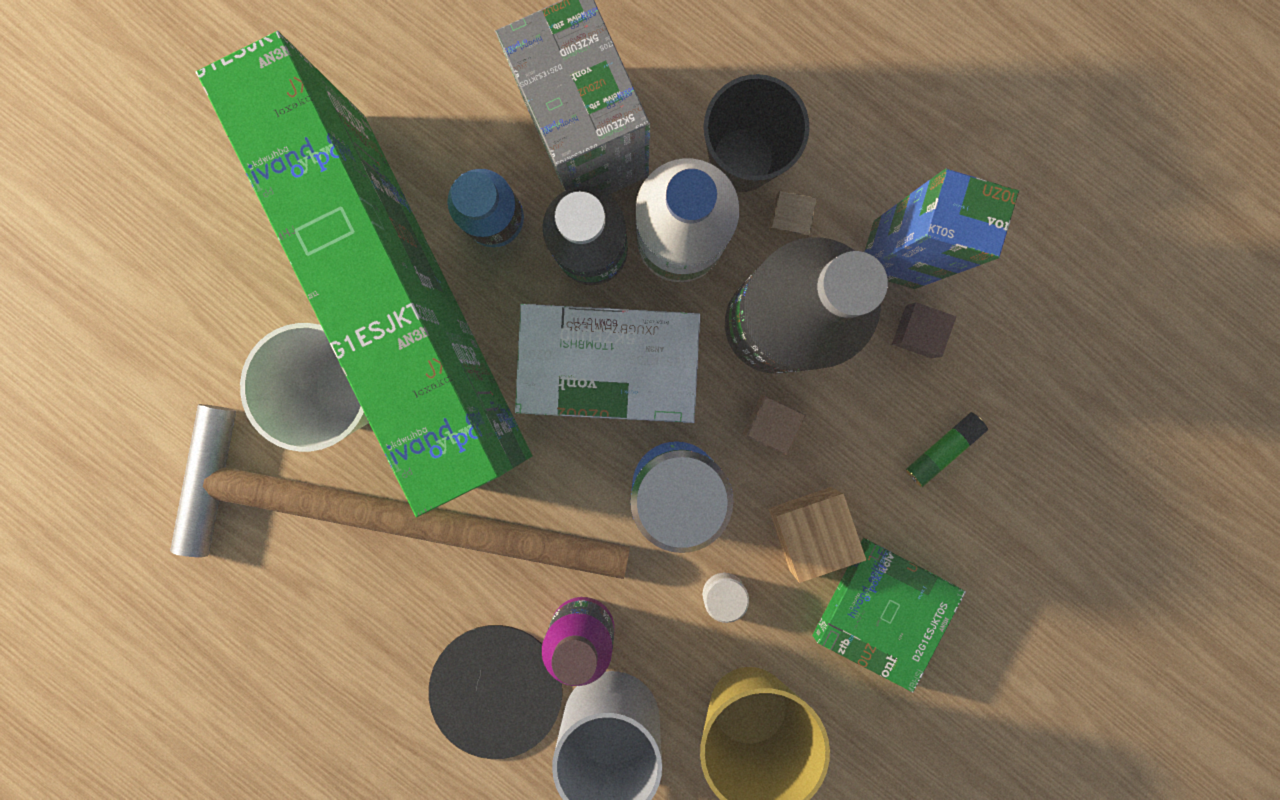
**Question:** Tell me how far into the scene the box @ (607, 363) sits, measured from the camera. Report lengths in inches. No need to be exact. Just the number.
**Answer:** 29

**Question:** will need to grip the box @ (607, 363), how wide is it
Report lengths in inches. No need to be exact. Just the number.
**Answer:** 3

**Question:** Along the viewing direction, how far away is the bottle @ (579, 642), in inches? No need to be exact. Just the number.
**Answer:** 28

